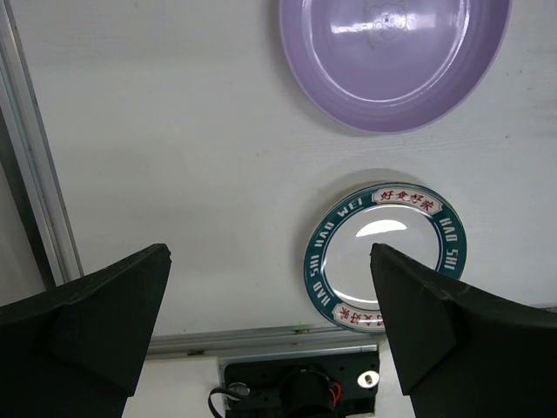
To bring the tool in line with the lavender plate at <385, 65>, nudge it right.
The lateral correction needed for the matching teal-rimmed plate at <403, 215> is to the right.
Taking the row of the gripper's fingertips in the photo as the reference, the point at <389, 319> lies below it.
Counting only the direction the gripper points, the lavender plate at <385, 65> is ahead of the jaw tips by 8.7 inches.
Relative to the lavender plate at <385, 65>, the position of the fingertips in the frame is lower.
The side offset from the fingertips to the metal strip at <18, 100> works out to 9.3 inches to the left.
